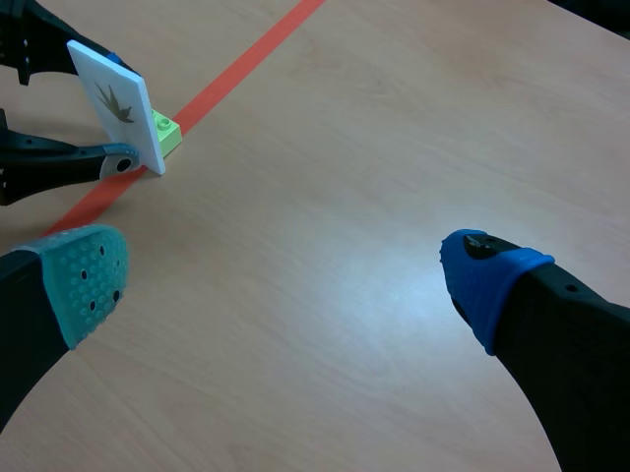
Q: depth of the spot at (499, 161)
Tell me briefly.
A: It's 37.2 centimeters away.
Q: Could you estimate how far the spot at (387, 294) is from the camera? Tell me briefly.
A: Roughly 30.0 centimeters from the viewpoint.
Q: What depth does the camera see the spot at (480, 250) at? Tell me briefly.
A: The camera is 9.2 centimeters from the spot at (480, 250).
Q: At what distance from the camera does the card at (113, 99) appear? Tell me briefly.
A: 25.2 centimeters.
